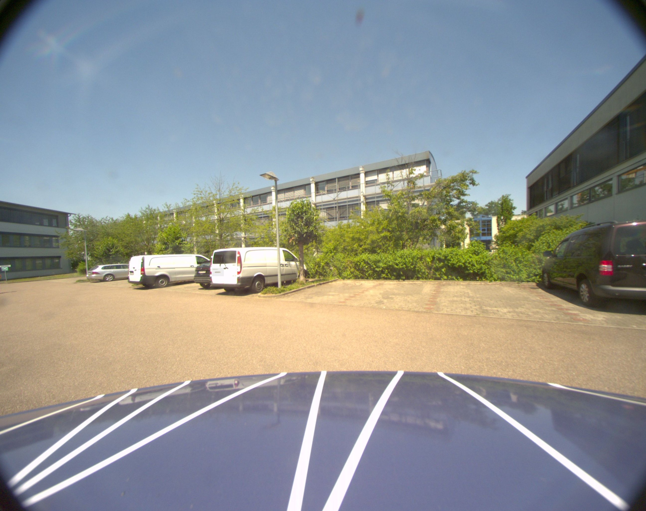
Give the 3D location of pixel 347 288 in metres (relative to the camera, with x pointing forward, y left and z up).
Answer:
(10.32, -1.05, -1.38)

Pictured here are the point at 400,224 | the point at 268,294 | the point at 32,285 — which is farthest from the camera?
the point at 32,285

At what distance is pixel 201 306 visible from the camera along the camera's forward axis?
7.96 metres

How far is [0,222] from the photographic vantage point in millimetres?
28387

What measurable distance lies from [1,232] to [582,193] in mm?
59409

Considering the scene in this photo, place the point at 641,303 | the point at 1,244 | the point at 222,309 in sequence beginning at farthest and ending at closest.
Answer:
the point at 1,244 > the point at 222,309 > the point at 641,303

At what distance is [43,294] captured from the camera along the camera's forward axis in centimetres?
1394

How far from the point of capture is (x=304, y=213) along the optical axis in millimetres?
9730

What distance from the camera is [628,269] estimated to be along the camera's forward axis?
4.31 metres

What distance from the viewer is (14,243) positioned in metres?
29.8

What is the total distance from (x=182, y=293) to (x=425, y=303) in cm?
1093

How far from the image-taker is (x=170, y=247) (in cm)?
1509

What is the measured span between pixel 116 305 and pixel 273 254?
6400 millimetres

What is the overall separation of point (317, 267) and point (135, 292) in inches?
389

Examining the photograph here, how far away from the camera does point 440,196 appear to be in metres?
12.7

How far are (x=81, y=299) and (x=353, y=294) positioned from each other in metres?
13.2

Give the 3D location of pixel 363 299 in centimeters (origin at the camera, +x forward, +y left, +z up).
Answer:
(787, -138, -143)

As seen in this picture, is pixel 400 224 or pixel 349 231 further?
pixel 349 231

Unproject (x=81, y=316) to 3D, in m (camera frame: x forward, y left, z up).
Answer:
(7.46, 8.00, -1.91)

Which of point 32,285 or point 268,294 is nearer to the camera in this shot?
point 268,294

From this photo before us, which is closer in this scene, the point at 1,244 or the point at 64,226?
the point at 1,244

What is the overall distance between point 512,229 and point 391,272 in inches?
612

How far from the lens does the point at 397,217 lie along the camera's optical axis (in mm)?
11123
